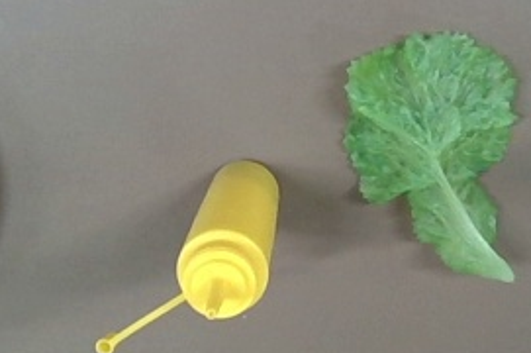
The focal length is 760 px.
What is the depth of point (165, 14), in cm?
50.1
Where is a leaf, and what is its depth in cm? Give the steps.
Location: (432, 97)
Edge pixels: (428, 244), (433, 34)
Size in the image = sqrt((433 - 428)^2 + (244 - 34)^2) = 210 px
Actual size ≈ 13.9 cm
Distance from the camera = focal length * actual size / size in the image = 760 * 13.9 / 210 = 50.3 cm
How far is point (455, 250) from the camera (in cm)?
49.8
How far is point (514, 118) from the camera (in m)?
0.492
